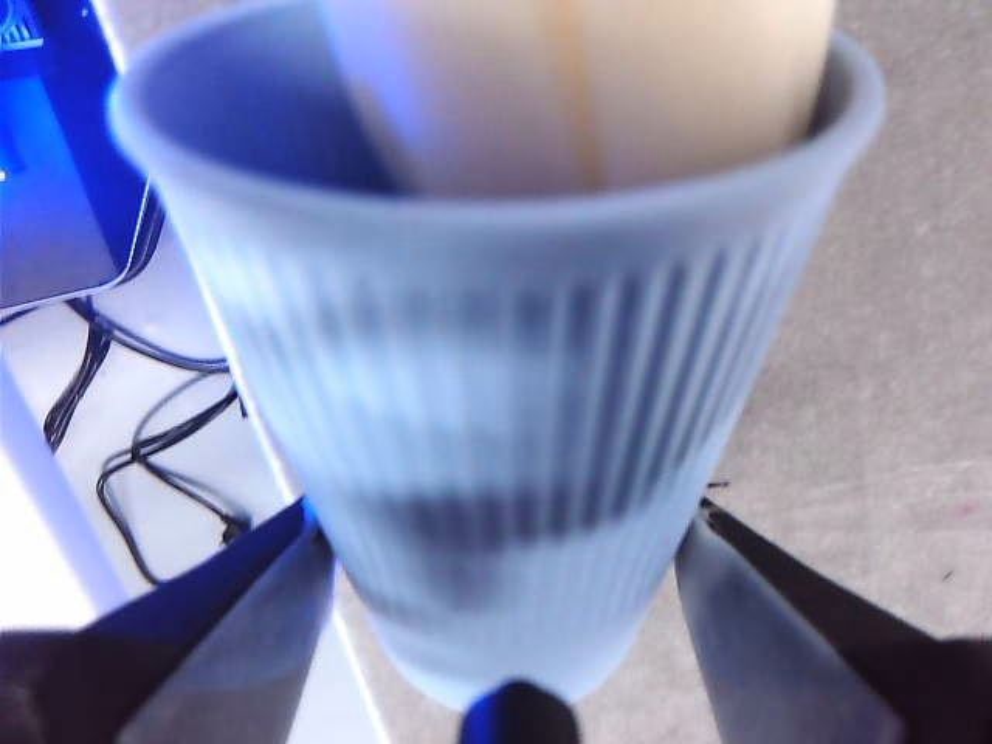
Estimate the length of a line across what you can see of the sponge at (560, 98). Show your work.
True size ≈ 6.4 cm
Opposite edges: (352, 98), (814, 98)
Size in pixels = 814 - 352 = 462 px
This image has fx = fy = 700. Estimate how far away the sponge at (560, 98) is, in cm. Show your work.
Distance = focal length × true size / size in pixels = 700 × 6.4 / 462 = 9.7 cm
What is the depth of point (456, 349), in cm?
7.2
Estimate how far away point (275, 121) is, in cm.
9.6
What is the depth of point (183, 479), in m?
1.070
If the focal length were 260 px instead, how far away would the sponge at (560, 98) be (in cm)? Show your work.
Distance = focal length × true size / size in pixels = 260 × 6.4 / 462 = 3.6 cm
